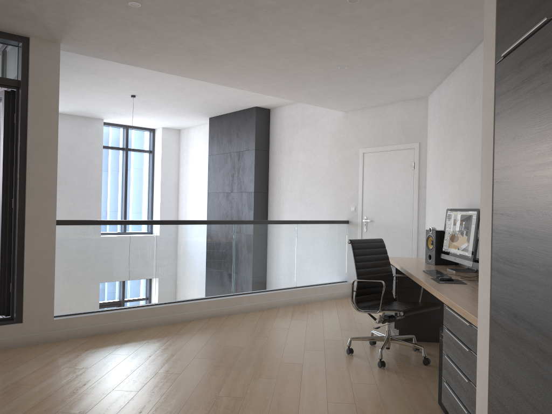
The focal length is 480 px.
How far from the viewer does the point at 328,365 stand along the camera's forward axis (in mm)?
3828

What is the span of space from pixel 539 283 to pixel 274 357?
2.73 metres

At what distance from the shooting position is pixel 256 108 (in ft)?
27.0

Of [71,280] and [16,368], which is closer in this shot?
[16,368]

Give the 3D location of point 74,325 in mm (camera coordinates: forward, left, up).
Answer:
(4435, 1873, -1098)

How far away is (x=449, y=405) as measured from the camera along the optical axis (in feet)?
8.80

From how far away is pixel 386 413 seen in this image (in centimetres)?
295

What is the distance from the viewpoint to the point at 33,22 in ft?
12.6

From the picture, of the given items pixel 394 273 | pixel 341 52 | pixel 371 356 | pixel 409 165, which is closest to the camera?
pixel 371 356

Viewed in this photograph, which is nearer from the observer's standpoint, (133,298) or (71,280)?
(71,280)

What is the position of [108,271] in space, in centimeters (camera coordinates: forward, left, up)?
(473, 166, -64)

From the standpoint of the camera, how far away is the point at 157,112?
8.94m

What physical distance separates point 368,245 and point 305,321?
1.48 metres

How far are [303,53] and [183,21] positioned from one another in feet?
3.95

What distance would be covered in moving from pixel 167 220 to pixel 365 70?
2.61 meters

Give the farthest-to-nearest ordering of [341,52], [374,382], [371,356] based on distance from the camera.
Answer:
[341,52] > [371,356] > [374,382]

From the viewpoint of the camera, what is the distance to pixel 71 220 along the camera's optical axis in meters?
4.48

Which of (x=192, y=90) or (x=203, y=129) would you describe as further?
(x=203, y=129)

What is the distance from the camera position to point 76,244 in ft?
14.9

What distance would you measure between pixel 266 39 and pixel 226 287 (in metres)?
2.87

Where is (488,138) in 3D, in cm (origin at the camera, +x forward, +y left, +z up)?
(215, -96, 31)

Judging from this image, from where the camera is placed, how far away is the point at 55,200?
4321 millimetres

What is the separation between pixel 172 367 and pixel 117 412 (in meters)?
0.84
